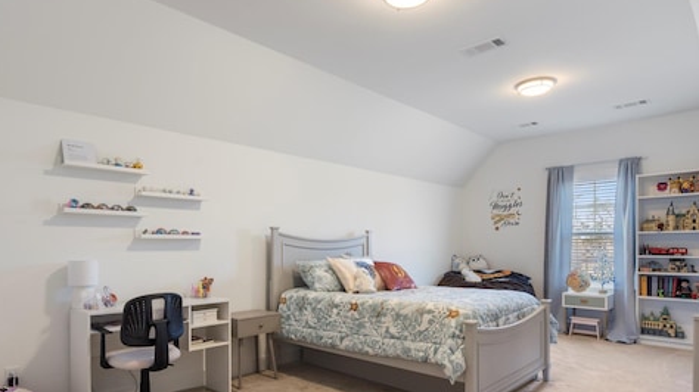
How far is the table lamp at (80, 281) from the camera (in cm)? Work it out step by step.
Edge pixels: (82, 260), (82, 308)
Actual size ≈ 33.6 cm
Size in pixels = 308 - 260 = 48 px
Focal length ≈ 440 px
Depth = focal length × actual size / size in pixels = 440 × 33.6 / 48 = 308.0 cm
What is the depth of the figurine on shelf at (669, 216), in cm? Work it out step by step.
Edge pixels: (671, 201), (671, 231)
Actual size ≈ 35.5 cm
Size in pixels = 231 - 201 = 30 px
Depth = focal length × actual size / size in pixels = 440 × 35.5 / 30 = 520.7 cm
